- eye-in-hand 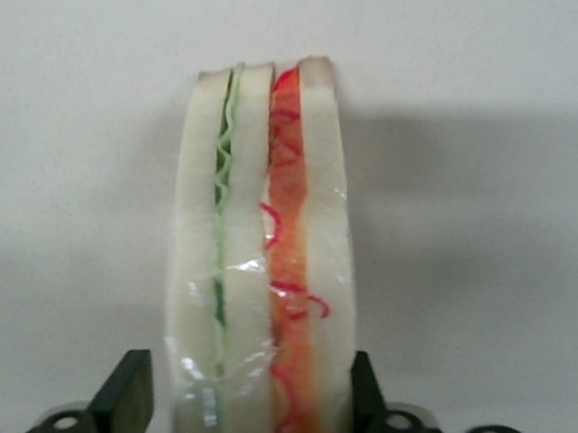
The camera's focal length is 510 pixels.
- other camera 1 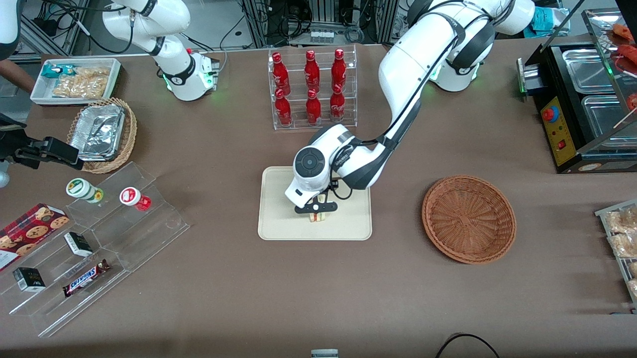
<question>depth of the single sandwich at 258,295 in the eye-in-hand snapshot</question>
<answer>Close to 123 millimetres.</answer>
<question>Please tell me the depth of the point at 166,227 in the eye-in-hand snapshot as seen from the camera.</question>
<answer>Looks like 193 millimetres.</answer>
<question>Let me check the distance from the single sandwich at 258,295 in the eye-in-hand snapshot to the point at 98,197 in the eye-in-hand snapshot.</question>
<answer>Roughly 96 millimetres.</answer>
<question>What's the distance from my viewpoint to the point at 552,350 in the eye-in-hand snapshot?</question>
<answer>About 210 millimetres.</answer>
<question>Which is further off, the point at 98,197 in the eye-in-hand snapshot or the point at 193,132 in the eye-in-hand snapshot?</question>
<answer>The point at 98,197 in the eye-in-hand snapshot, it's more distant.</answer>
